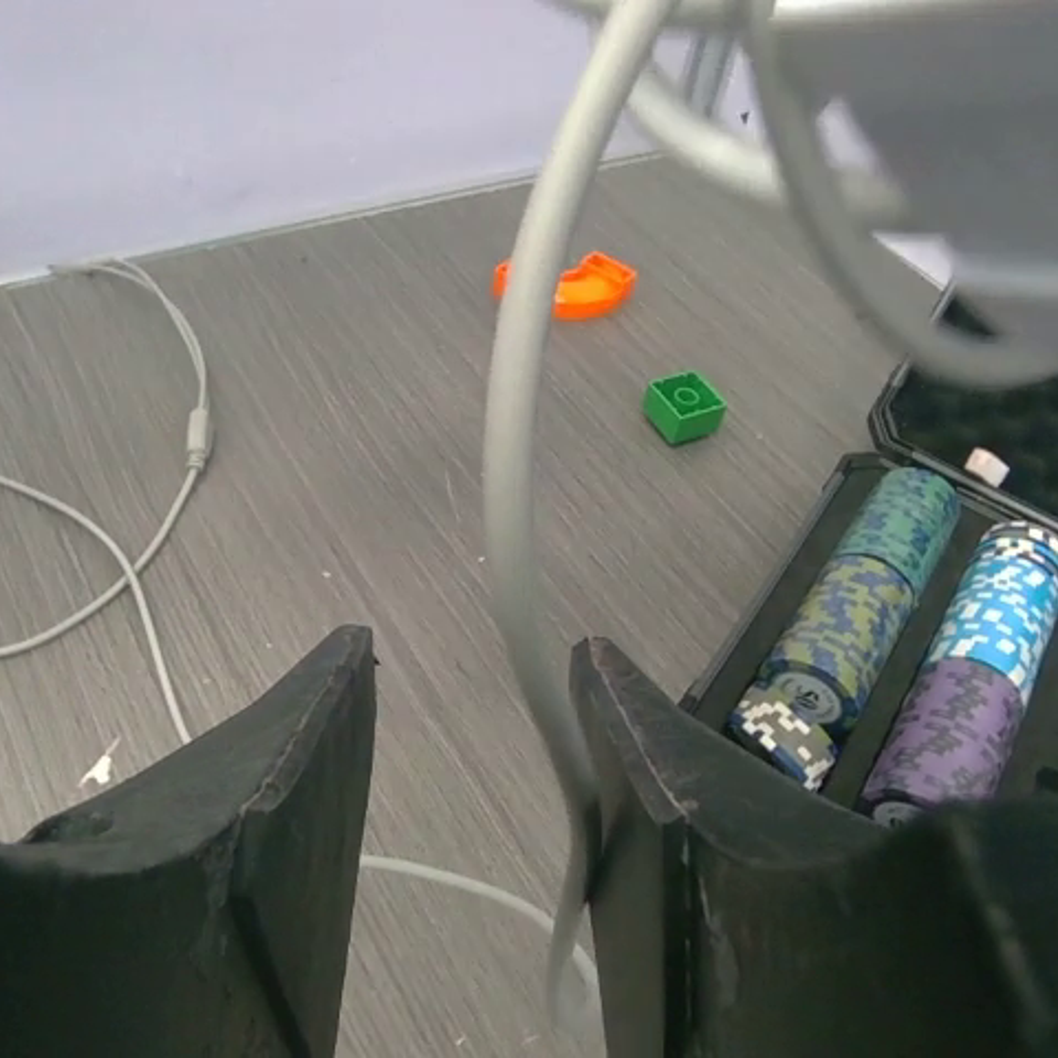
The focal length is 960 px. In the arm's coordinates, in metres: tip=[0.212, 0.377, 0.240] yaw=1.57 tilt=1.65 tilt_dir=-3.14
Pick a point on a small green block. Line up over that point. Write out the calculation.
Small green block: at (682, 406)
Going straight down, the gripper lands: below the picture
Error right in the picture ≈ 0.135 m
Error up in the picture ≈ 0.319 m
Picture right, in the arm's axes = (cos(yaw), sin(yaw)) = (cos(1.57), sin(1.57)) = (0.001, 1.000)
Picture up, in the arm's axes = (-sin(yaw), cos(yaw)) = (-1.000, 0.001)
Move = error right * picture right + error up * picture up = 0.135 * (0.001, 1.000) + 0.319 * (-1.000, 0.001) = (-0.319, 0.135) m
Target = tip + move = (0.212, 0.377) + (-0.319, 0.135) = (-0.107, 0.512) m
Distance to move = sqrt((-0.319)^2 + 0.135^2) = 0.346 m
Lined up before the move (within 0.02 m)? 0.346 >= 0.02, so no
